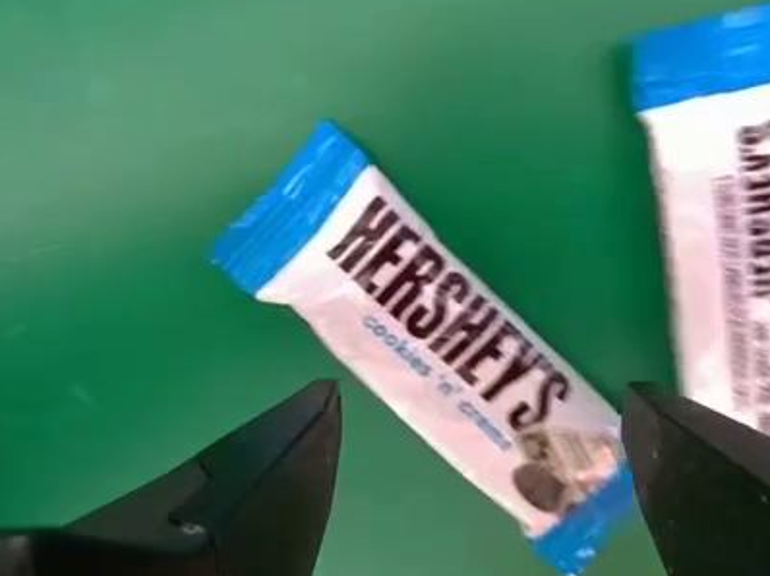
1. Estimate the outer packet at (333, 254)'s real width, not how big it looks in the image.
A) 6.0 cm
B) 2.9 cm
B)
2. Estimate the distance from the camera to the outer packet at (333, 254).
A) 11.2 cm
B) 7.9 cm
A)
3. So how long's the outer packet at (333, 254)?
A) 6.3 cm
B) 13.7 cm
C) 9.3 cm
C)
